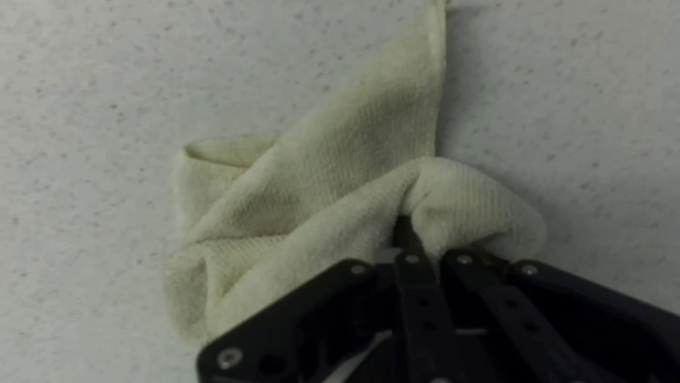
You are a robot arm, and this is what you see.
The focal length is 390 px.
Q1. Which would the camera see as farther away: the spot at pixel 515,107 or the spot at pixel 528,358? Format: JSON
A1. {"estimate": "spot at pixel 515,107"}

Q2. How far from the camera would you say the spot at pixel 631,69 is, in millimeters? Format: JSON
A2. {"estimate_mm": 162}

Q3. How far is the spot at pixel 528,358 away from the spot at pixel 561,159, in millimeters? Format: JSON
A3. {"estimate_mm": 121}

Q4. what depth is the spot at pixel 201,103 at
Report lengths in millimeters. Format: JSON
A4. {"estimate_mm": 160}

Q5. How far away does the spot at pixel 52,341 sit from the point where this was shot, in millimeters? Format: JSON
A5. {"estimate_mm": 193}

Q6. Quick one: depth of the spot at pixel 66,134, in millimeters? Format: JSON
A6. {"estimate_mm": 162}

Q7. The spot at pixel 561,159 is how far from the camera, in millimeters? Format: JSON
A7. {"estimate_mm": 172}

